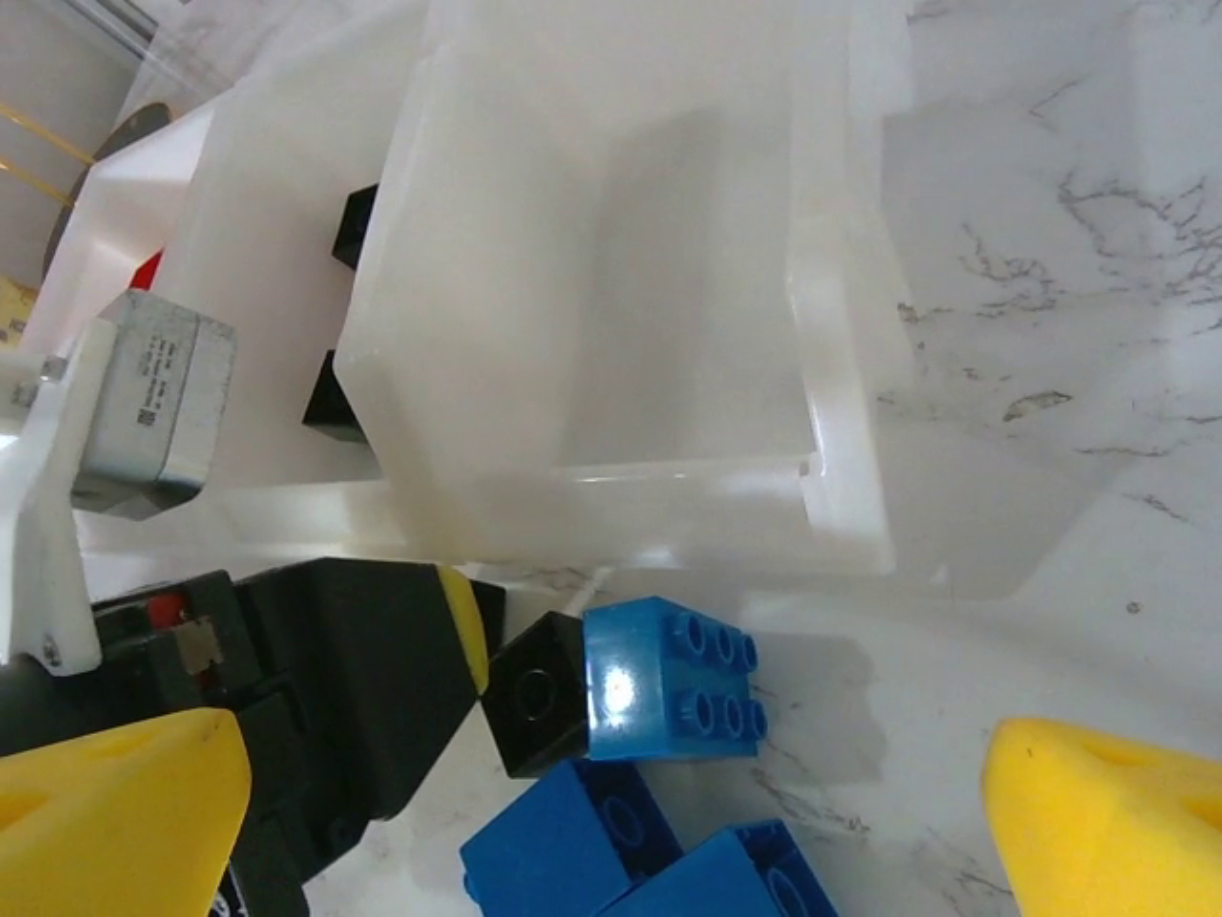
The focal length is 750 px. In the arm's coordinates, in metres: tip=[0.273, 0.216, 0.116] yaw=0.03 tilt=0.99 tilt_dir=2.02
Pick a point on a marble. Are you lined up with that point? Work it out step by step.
Marble: at (1051, 449)
Spot straight below the gripper: (849, 782)
Offset right in the image ~ 0.056 m
Offset up in the image ~ 0.070 m
Image right, in the arm's axes = (cos(yaw), sin(yaw)) = (cos(0.03), sin(0.03)) = (1.000, 0.030)
Image up, in the arm's axes = (-sin(yaw), cos(yaw)) = (-0.030, 1.000)
Move = offset right * image right + offset up * image up = 0.056 * (1.000, 0.030) + 0.070 * (-0.030, 1.000) = (0.054, 0.072) m
Goal = tip + move = (0.273, 0.216) + (0.054, 0.072) = (0.327, 0.288) m
Length of the move = sqrt(0.054**2 + 0.072**2) = 0.090 m
Lined up (within 0.02 m)? 0.090 >= 0.02, so no
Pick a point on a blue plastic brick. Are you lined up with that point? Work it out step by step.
Blue plastic brick: at (669, 669)
Spot straight below the gripper: (849, 782)
Offset right in the image ~ -0.021 m
Offset up in the image ~ 0.021 m
Image right, in the arm's axes = (cos(yaw), sin(yaw)) = (cos(0.03), sin(0.03)) = (1.000, 0.030)
Image up, in the arm's axes = (-sin(yaw), cos(yaw)) = (-0.030, 1.000)
Move = offset right * image right + offset up * image up = -0.021 * (1.000, 0.030) + 0.021 * (-0.030, 1.000) = (-0.022, 0.020) m
Goal = tip + move = (0.273, 0.216) + (-0.022, 0.020) = (0.251, 0.236) m
Length of the move = sqrt((-0.022)**2 + 0.020**2) = 0.030 m
Lined up (within 0.02 m)? 0.030 >= 0.02, so no
